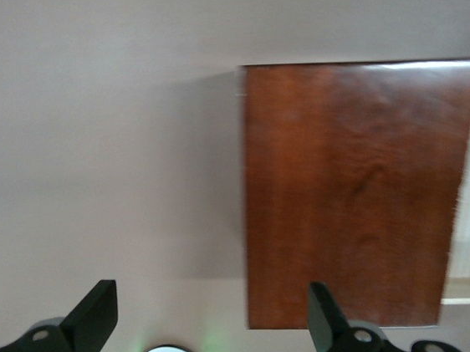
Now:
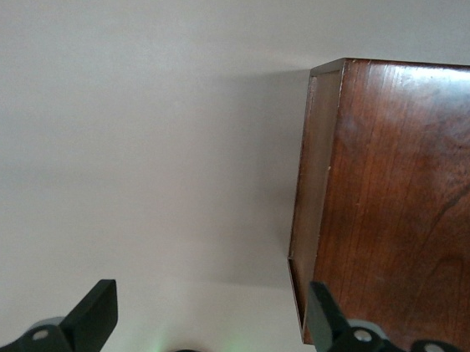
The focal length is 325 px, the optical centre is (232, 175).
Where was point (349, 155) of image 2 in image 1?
[259, 154]
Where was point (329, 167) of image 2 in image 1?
[246, 167]
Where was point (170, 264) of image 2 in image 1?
[138, 266]
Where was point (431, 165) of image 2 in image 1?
[336, 156]
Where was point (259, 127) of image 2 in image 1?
[202, 130]
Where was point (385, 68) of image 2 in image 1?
[280, 72]
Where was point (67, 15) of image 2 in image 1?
[5, 42]
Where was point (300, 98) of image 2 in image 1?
[237, 98]
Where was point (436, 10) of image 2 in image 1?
[352, 2]
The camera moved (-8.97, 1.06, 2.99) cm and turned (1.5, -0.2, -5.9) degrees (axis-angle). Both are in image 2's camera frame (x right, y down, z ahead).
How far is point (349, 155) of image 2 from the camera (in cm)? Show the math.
In image 1: (259, 154)
Lens distortion: small
Without the rotation = (259, 154) rotated by (-1.5, 0.2, 5.9) degrees = (262, 165)
Shift in x = 262 - 349 = -87 px
Pixels from centre = 262 - 232 = 30 px
Depth = (focal length * move right - pixels from centre * move ahead) / shift = (325 * (-8.97) - 30 * 2.99) / (-87) = (-2915.25 - 89.7) / (-87) = -3004.95 / (-87) = 34.5 cm
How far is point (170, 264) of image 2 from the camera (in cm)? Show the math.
In image 1: (138, 266)
Lens distortion: small
Without the rotation = (138, 266) rotated by (-1.5, 0.2, 5.9) degrees = (129, 265)
Shift in x = 129 - 170 = -41 px
Pixels from centre = 129 - 232 = -103 px
Depth = (focal length * move right - pixels from centre * move ahead) / shift = (325 * (-8.97) - (-103) * 2.99) / (-41) = (-2915.25 - (-307.97)) / (-41) = -2607.28 / (-41) = 63.6 cm
